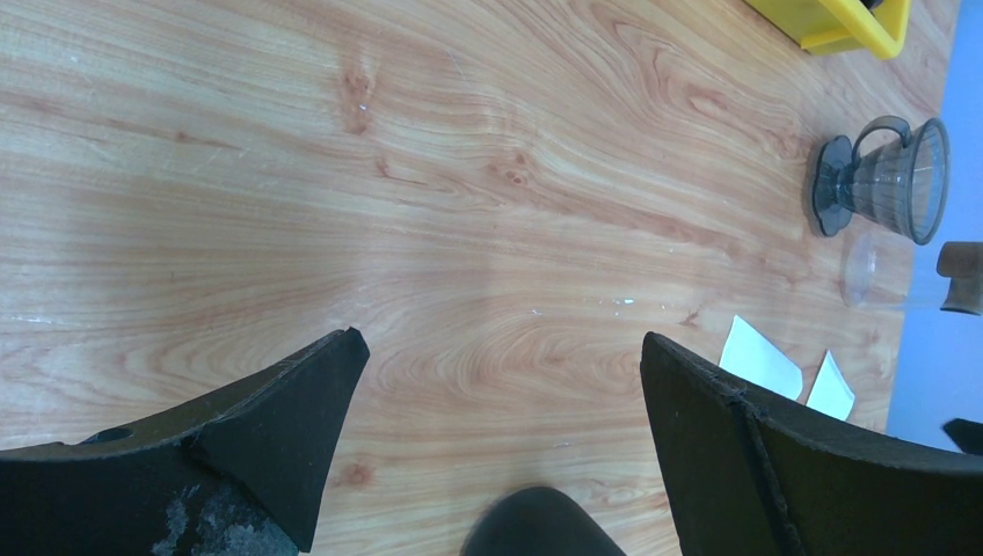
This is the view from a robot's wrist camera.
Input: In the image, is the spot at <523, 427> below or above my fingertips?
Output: below
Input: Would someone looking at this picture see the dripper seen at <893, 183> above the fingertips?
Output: yes
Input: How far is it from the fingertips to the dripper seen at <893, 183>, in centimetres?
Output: 42
